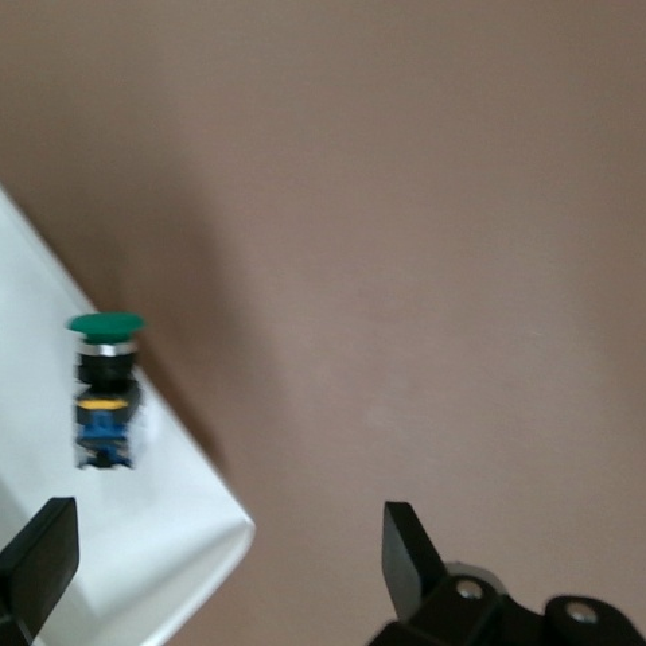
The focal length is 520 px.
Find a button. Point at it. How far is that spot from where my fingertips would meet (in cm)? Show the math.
Where the fingertips would meet: pixel (235, 514), depth: about 16.4 cm
Button: pixel (105, 390), depth: about 26.9 cm
Ahead = object depth - fingertip depth = 26.9 - 16.4 = 10.5 cm
Right of the fingertips: about -7.4 cm
Down from the fingertips: about -2.6 cm
Distance = sqrt(ahead^2 + right^2 + down^2) = sqrt(10.5^2 + (-7.4)^2 + (-2.6)^2) = 13.1 cm
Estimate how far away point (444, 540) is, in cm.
39.2
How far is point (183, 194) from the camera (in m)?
0.372
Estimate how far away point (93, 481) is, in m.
0.311
